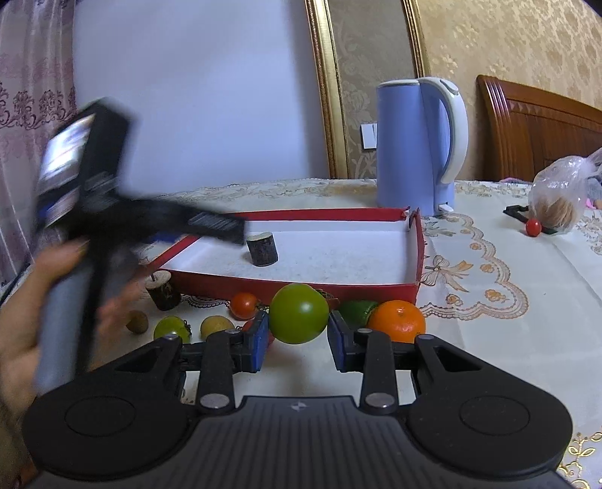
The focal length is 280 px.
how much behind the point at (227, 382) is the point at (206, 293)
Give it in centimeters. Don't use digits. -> Twenty-three centimetres
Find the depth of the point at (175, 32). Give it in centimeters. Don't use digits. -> Eighty-four centimetres
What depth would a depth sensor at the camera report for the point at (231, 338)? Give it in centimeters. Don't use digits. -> Ten centimetres
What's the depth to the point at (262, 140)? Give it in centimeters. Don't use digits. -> One hundred four centimetres
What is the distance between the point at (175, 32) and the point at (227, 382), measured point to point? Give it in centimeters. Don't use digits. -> One hundred thirty-five centimetres
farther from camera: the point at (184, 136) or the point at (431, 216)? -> The point at (184, 136)
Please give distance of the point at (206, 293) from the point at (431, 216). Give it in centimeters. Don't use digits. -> Thirty-six centimetres
